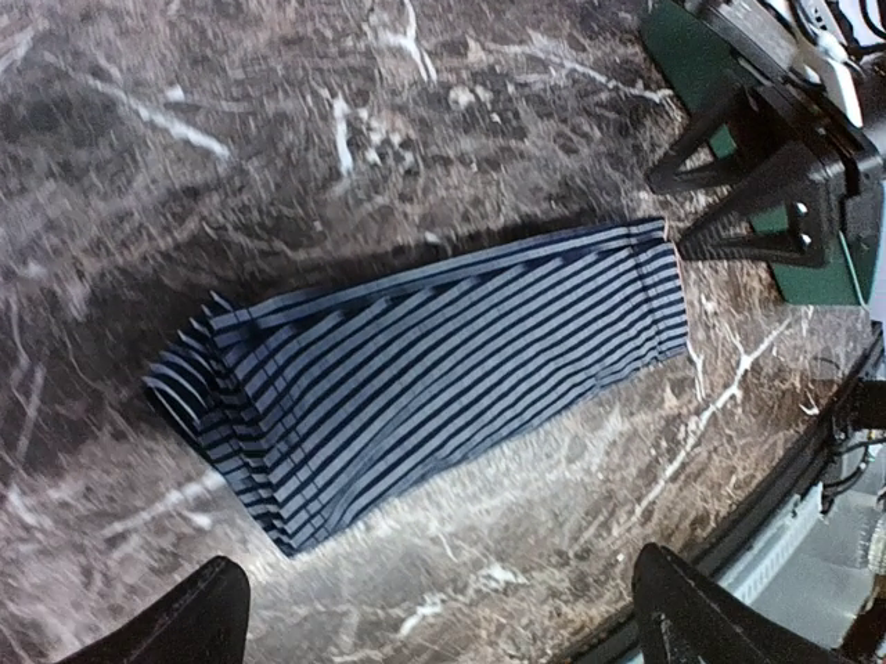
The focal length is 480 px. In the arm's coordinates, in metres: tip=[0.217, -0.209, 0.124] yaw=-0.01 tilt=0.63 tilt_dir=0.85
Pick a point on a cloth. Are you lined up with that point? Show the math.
Cloth: at (327, 400)
Where the gripper would land if lowered vertically: (340, 485)
Error right in the picture ~ -0.004 m
Error up in the picture ~ 0.033 m
Picture right, in the arm's axes = (cos(yaw), sin(yaw)) = (cos(-0.01), sin(-0.01)) = (1.000, -0.010)
Picture up, in the arm's axes = (-sin(yaw), cos(yaw)) = (0.010, 1.000)
Move = error right * picture right + error up * picture up = -0.004 * (1.000, -0.010) + 0.033 * (0.010, 1.000) = (-0.004, 0.033) m
Goal = tip + move = (0.217, -0.209) + (-0.004, 0.033) = (0.213, -0.176) m
Length of the move = sqrt((-0.004)**2 + 0.033**2) = 0.033 m
Lined up (within 0.02 m)? 0.033 >= 0.02, so no
